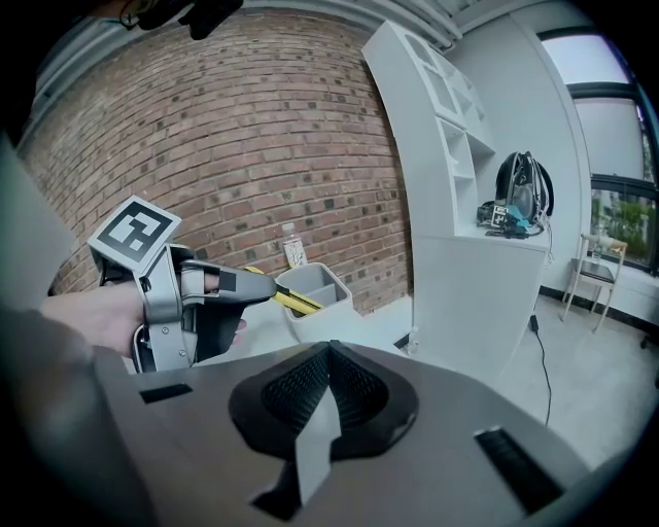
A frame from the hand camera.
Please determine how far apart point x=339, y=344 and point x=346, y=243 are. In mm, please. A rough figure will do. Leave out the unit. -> 615
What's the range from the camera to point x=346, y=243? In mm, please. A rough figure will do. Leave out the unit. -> 693
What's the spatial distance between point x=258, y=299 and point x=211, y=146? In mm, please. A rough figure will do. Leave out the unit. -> 642
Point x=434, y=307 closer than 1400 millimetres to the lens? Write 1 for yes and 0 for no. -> 1
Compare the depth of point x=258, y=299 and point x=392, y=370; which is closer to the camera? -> point x=392, y=370
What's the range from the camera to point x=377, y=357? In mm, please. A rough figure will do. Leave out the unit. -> 82
